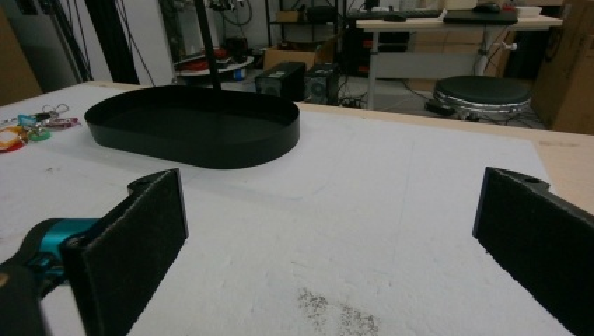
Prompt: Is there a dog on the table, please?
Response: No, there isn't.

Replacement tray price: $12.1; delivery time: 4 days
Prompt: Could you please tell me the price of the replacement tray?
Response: It's $12.1.

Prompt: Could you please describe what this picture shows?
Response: A gripper's two dark jaws reach over a white tabletop holding a black oval tray and some small colourful items, with a cluttered workspace in the background.

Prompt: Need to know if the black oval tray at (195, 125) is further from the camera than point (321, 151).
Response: Yes.

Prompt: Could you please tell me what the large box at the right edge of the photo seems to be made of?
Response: It seems to be made of brown cardboard.

